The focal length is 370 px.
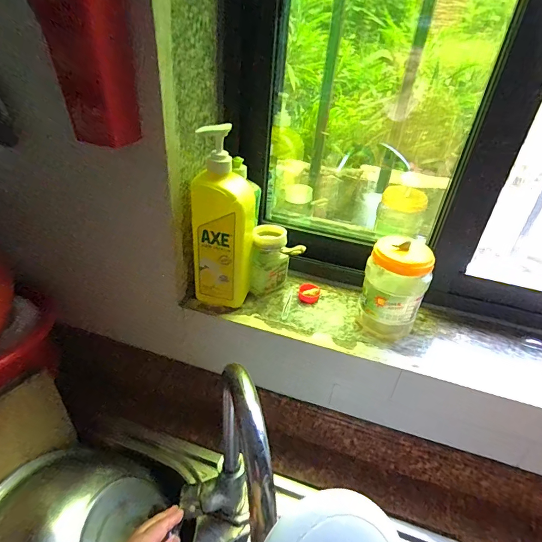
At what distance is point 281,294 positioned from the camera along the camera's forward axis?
66.0 cm

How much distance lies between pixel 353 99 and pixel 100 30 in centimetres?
249.6

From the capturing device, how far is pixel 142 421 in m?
0.716

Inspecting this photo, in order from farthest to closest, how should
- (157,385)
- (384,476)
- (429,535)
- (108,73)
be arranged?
(157,385)
(384,476)
(429,535)
(108,73)

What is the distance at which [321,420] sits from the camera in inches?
24.83

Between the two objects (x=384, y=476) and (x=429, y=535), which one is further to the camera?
(x=384, y=476)

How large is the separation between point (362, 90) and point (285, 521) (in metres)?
2.736

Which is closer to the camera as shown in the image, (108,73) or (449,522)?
(108,73)

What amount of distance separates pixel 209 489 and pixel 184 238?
1.236ft

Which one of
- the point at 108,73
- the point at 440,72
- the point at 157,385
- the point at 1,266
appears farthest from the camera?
the point at 440,72

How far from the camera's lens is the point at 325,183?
5.548 ft

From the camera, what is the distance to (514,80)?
0.479 meters

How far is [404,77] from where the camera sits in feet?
7.456

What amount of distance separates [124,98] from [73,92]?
0.053m

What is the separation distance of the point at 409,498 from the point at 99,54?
759 millimetres

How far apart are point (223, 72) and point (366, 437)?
628 millimetres

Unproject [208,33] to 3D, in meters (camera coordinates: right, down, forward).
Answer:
(-0.086, -0.324, 0.501)

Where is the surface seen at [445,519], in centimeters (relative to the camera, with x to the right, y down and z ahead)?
(27.5, 39.2, 57.9)

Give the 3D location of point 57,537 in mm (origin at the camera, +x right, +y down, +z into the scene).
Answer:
(-264, 329, 454)

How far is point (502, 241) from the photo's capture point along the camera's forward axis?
67.3cm

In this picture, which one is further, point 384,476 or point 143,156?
point 384,476

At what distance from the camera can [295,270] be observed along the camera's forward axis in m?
0.831

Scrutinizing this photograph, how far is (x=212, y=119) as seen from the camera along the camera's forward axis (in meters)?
0.570
